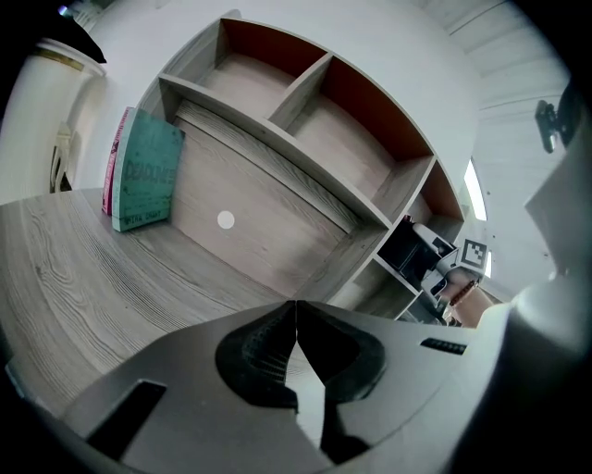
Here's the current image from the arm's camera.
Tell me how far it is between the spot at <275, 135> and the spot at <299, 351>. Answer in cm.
Roughly 43.9 centimeters
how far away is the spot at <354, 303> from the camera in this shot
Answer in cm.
Roughly 45.8 centimeters
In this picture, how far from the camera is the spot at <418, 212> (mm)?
Roughly 382 millimeters
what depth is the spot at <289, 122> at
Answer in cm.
Roughly 28.2 centimeters
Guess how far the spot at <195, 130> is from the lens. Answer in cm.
Roughly 27.3 centimeters
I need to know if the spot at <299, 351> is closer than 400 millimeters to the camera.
Yes
